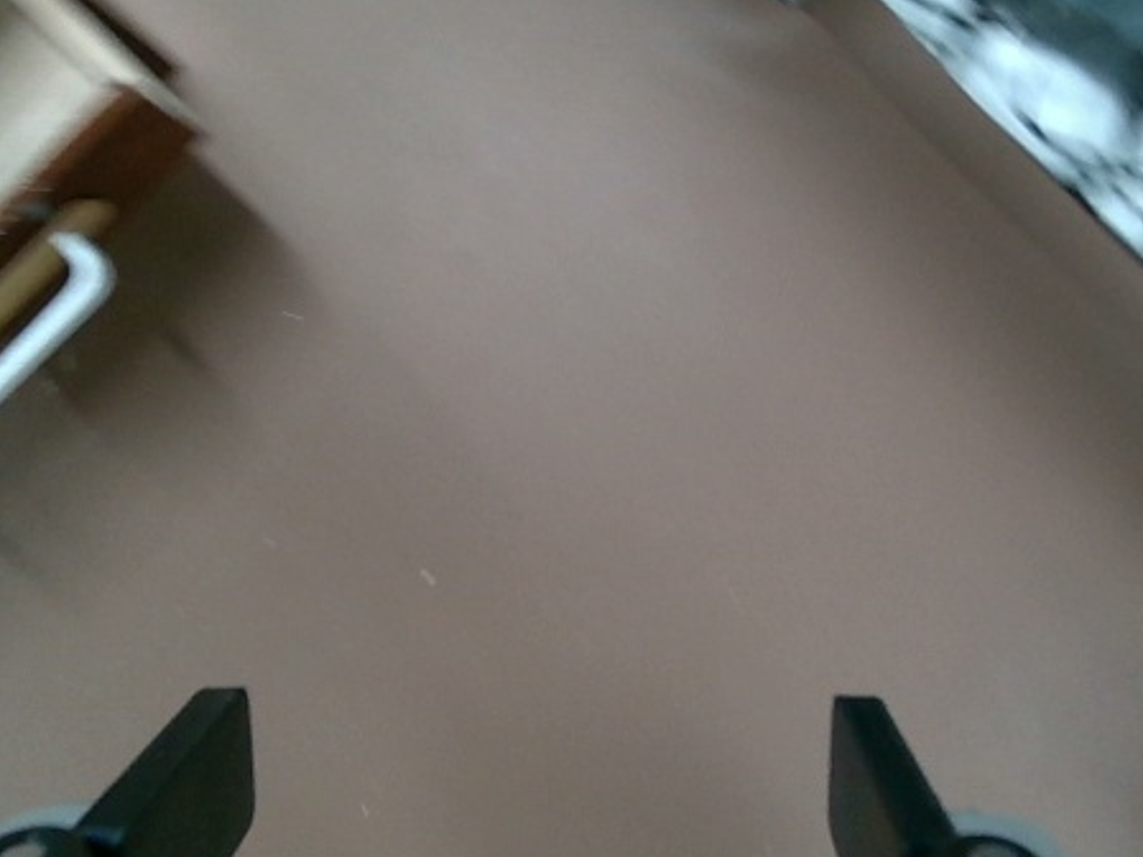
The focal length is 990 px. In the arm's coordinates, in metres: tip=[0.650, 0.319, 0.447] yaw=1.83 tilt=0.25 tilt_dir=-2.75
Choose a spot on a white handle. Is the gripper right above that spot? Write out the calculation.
White handle: at (90, 274)
Where the gripper would land: (618, 549)
Gap right in the picture ≈ -0.248 m
Gap up in the picture ≈ 0.142 m
Picture right, in the arm's axes = (cos(yaw), sin(yaw)) = (cos(1.83), sin(1.83)) = (-0.256, 0.967)
Picture up, in the arm's axes = (-sin(yaw), cos(yaw)) = (-0.967, -0.256)
Move = gap right × picture right + gap up × picture up = -0.248 × (-0.256, 0.967) + 0.142 × (-0.967, -0.256) = (-0.074, -0.276) m
New position = tip + move = (0.650, 0.319) + (-0.074, -0.276) = (0.576, 0.043) m
Length of the move = √((-0.074)² + (-0.276)²) = 0.286 m
Lined up (within 0.02 m)? 0.286 ≥ 0.02, so no
